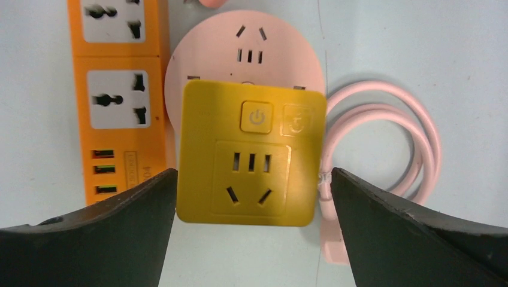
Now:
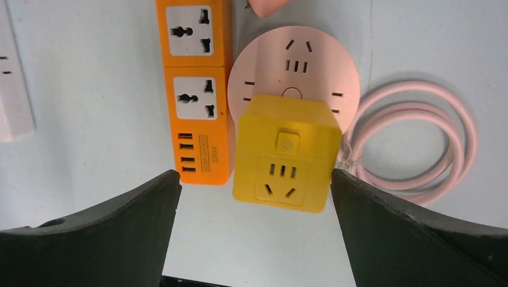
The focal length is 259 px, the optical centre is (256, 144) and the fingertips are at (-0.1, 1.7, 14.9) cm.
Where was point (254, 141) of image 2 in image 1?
[207, 120]
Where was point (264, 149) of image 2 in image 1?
[223, 129]
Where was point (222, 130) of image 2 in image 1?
[158, 142]
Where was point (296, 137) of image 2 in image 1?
[268, 106]
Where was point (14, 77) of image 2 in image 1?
out of view
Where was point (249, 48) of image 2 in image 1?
[191, 35]
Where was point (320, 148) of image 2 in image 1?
[301, 123]
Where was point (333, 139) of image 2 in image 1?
[318, 109]
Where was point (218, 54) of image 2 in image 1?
[151, 41]
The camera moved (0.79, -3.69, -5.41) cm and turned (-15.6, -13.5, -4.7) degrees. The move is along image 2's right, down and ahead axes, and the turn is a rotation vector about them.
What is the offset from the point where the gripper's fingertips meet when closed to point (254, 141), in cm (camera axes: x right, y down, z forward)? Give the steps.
Same point in image 1: (207, 120)
Lens distortion: small
With the camera's turn undone = (207, 120) rotated by (15.6, 13.5, 4.7) degrees = (273, 44)
Shift in y = 44 - 141 = -97 px
Pixels from centre = 44 - 144 = -100 px
Depth = (focal length * move down - pixels from centre * move ahead) / shift = (259 * (-3.69) - (-100) * (-5.41)) / (-97) = (-955.71 - 541) / (-97) = -1496.71 / (-97) = 15.4 cm
Right of the camera = (x - centre x) * depth / focal length = (254 - 256) * 15.4 / 259 = -0.1 cm
Down from the camera = (y - centre y) * depth / focal length = (141 - 144) * 15.4 / 259 = -0.2 cm
From the fingertips = (right, down, depth) - fingertips = (-0.1, -0.2, 15.4) - (-0.1, 1.7, 14.9) = (0.0, -1.9, 0.5) cm
Between the fingers? no
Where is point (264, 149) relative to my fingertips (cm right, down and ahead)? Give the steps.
Same point in image 1: (223, 129)
Lens distortion: small
With the camera's turn undone = (223, 129) rotated by (15.6, 13.5, 4.7) degrees = (289, 55)
Shift in y = 55 - 149 = -94 px
Pixels from centre = 55 - 144 = -89 px
Depth = (focal length * move down - pixels from centre * move ahead) / shift = (259 * (-3.69) - (-89) * (-5.41)) / (-94) = (-955.71 - 481.49) / (-94) = -1437.2 / (-94) = 15.3 cm
Right of the camera = (x - centre x) * depth / focal length = (264 - 256) * 15.3 / 259 = 0.5 cm
Down from the camera = (y - centre y) * depth / focal length = (149 - 144) * 15.3 / 259 = 0.3 cm
From the fingertips = (right, down, depth) - fingertips = (0.5, 0.3, 15.3) - (-0.1, 1.7, 14.9) = (0.6, -1.4, 0.4) cm
Between the fingers? maybe
